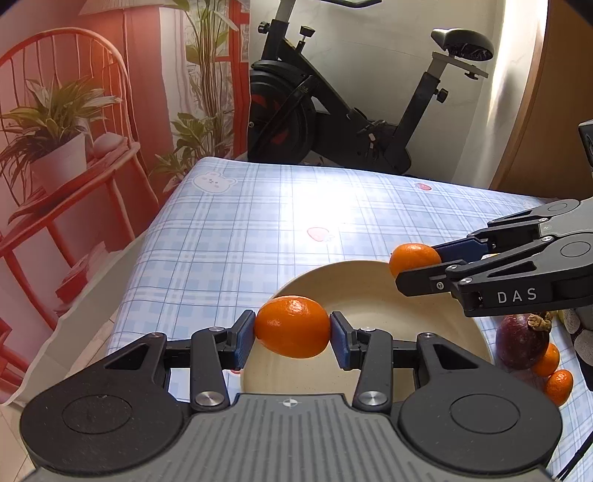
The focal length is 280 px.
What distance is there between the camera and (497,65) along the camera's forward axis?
20.99 inches

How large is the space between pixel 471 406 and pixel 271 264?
213 mm

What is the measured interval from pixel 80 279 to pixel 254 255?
489mm

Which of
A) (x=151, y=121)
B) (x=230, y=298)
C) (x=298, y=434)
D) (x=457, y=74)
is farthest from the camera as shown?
(x=457, y=74)

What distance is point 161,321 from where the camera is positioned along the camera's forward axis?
19.7 cm

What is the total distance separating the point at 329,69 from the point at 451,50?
497 millimetres

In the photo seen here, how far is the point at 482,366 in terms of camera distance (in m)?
0.06

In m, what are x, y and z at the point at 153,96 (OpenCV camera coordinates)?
(-0.313, -0.338, 0.482)

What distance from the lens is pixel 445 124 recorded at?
2.740 ft

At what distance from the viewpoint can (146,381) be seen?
6.1cm

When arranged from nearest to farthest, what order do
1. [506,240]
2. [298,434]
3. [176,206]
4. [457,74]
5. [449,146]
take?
[298,434], [506,240], [176,206], [457,74], [449,146]

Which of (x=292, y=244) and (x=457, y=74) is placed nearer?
(x=292, y=244)

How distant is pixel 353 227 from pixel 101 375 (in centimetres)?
27.1

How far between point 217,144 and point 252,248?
606 mm

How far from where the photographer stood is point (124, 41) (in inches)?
13.19

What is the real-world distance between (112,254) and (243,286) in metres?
0.49

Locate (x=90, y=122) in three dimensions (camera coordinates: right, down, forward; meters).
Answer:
(-0.385, -0.239, 0.373)

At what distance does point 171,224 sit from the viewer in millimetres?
279

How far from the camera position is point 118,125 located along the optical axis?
1.423 feet

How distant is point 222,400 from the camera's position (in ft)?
0.20

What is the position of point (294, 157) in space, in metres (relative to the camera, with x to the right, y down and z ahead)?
(0.000, -0.332, 0.961)

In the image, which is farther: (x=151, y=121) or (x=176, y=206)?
(x=151, y=121)

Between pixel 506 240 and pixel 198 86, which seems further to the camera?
pixel 198 86
